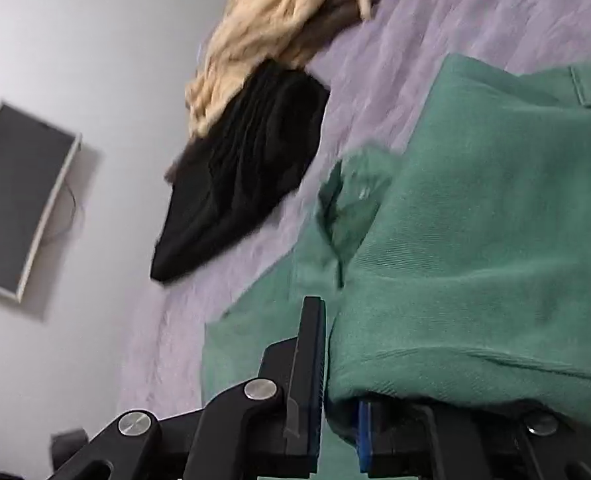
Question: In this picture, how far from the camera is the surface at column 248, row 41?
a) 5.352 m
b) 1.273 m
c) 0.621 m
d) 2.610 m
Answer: c) 0.621 m

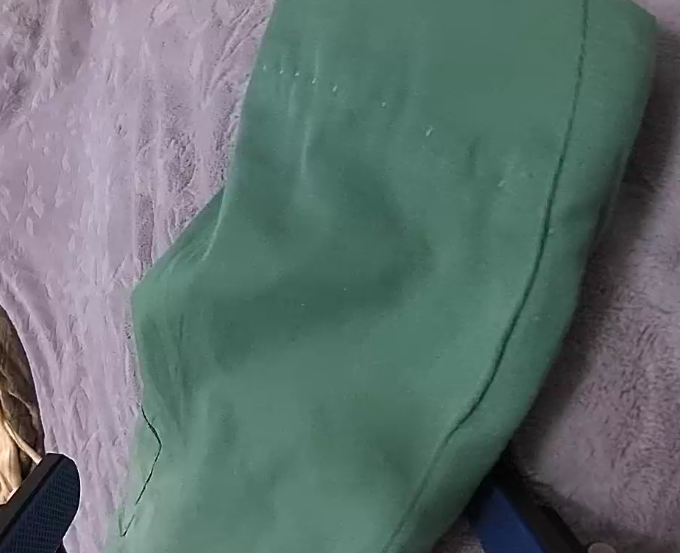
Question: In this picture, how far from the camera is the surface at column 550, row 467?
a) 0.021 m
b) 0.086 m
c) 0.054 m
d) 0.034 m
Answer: b) 0.086 m

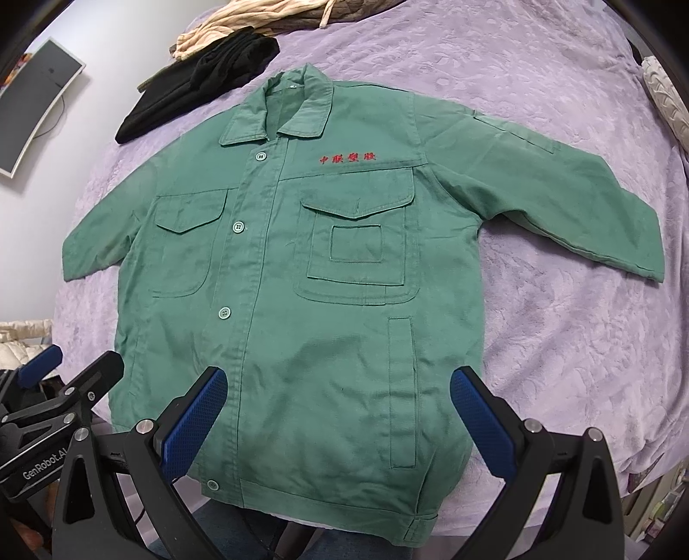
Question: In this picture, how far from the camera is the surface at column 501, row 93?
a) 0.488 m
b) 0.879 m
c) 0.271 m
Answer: c) 0.271 m

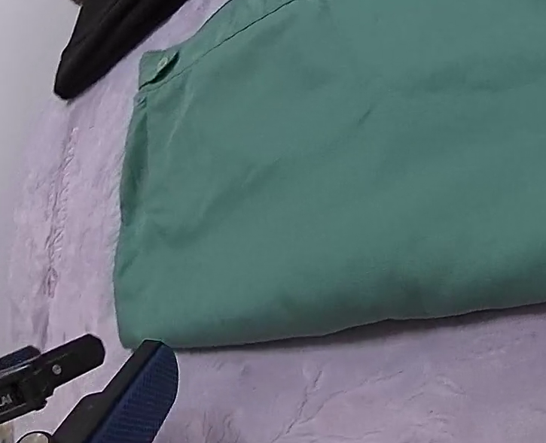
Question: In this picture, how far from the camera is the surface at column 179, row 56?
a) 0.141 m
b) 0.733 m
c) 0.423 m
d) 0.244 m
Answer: c) 0.423 m

